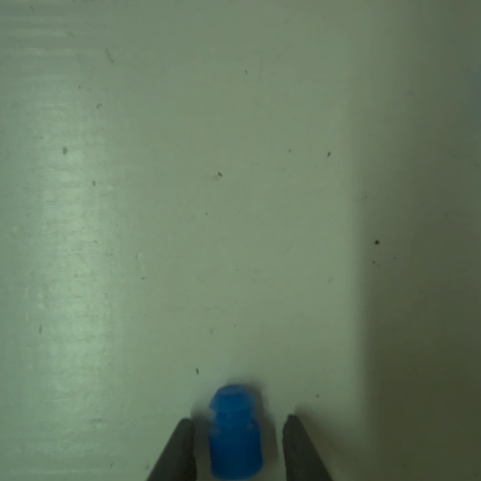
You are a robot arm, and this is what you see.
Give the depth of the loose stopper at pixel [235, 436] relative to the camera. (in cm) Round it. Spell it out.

nine centimetres

